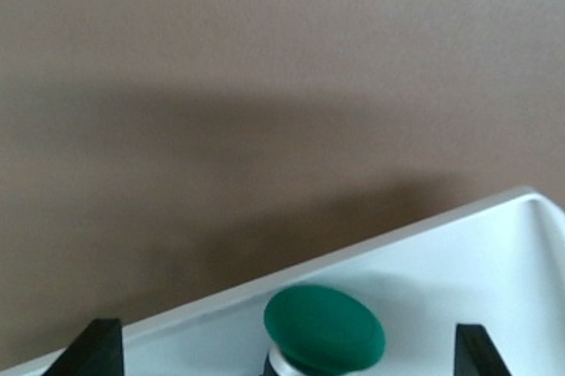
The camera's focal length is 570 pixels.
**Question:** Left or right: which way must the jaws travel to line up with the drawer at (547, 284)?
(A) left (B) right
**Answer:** B

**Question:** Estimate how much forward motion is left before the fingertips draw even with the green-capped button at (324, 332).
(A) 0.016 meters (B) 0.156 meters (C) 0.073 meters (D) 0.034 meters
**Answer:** A

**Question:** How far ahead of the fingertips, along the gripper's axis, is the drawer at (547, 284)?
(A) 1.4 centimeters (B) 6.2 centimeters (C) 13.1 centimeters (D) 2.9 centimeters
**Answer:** D

